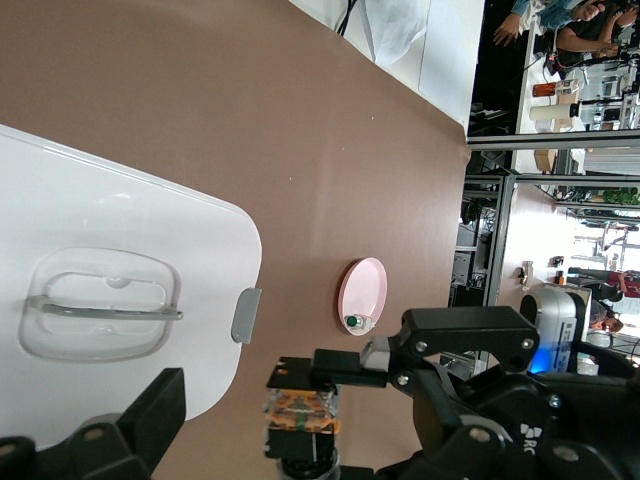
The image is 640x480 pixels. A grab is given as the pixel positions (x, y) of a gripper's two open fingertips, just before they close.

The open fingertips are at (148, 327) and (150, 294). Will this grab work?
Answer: Yes

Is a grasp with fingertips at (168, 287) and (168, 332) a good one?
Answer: Yes

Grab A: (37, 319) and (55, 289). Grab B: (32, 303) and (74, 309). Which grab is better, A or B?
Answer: A

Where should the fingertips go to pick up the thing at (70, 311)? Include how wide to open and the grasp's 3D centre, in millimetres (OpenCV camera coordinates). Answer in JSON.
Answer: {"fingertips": [[66, 328], [81, 291]], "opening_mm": 30, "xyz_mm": [-196, 52, 302]}

